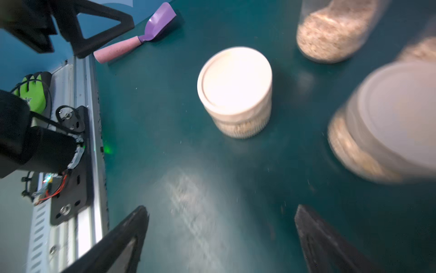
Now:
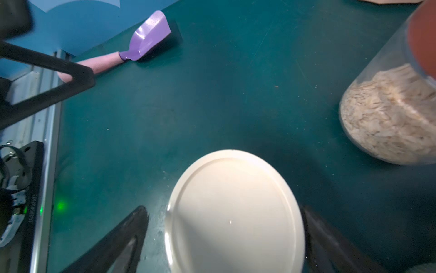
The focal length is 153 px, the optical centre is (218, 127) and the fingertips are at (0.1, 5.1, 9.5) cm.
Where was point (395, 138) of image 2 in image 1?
[321, 37]
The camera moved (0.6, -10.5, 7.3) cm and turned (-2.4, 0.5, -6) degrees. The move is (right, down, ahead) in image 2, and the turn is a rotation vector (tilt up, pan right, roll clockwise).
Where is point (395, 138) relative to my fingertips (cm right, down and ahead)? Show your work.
In image 1: (321, 37)
Lens distortion: small, but non-square pixels can throw off triangulation
Depth: about 11.2 cm
Right of the camera = (x - centre x) * depth / focal length = (395 - 218) * 11.2 / 153 = 13.0 cm
Down from the camera = (y - centre y) * depth / focal length = (138 - 127) * 11.2 / 153 = 0.8 cm
Offset = (right, down, depth) - fingertips = (13.0, 0.8, 11.2) - (0.1, 5.1, 9.5) = (12.9, -4.3, 1.7) cm
Would closing now pinch that exact spot? no
